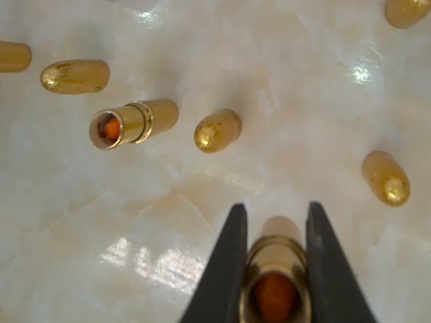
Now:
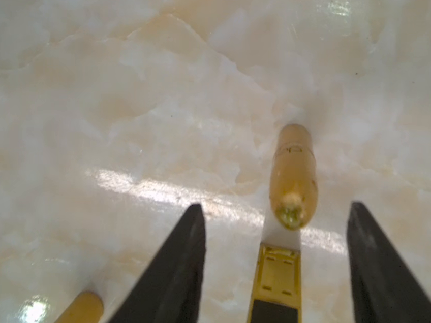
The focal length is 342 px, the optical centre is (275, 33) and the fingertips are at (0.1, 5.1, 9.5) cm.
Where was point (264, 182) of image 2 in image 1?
out of view
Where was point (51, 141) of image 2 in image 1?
[58, 310]
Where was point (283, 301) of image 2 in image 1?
out of view
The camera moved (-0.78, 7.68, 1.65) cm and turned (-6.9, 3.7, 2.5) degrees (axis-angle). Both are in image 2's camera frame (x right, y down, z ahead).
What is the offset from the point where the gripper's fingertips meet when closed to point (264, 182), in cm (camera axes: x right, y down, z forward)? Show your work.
In image 1: out of view, so can't triangulate
Depth by eye ≈ 18.7 cm
Right of the camera ≈ -0.6 cm
Down from the camera ≈ 7.6 cm
From the fingertips = (right, down, depth) − fingertips = (-0.6, 7.6, 18.7) − (0.1, 5.1, 9.5) = (-0.7, 2.5, 9.2) cm
Would the fingertips close on that exact spot? no
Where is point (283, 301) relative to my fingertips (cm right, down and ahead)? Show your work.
In image 1: out of view, so can't triangulate
Depth by eye ≈ 14.9 cm
Right of the camera ≈ 0.4 cm
Down from the camera ≈ 10.9 cm
From the fingertips = (right, down, depth) − fingertips = (0.4, 10.9, 14.9) − (0.1, 5.1, 9.5) = (0.3, 5.8, 5.4) cm
Would the fingertips close on that exact spot? no
